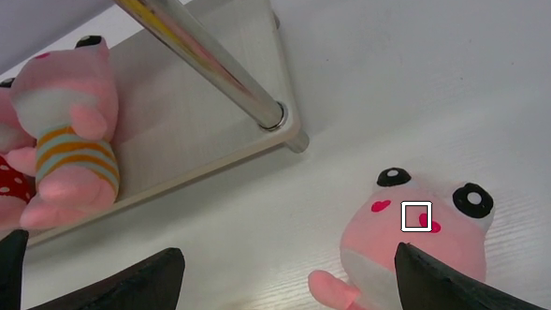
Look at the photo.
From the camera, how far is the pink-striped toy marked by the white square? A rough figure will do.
about 26cm
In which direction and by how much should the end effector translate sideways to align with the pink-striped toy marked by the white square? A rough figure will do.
right by 9cm
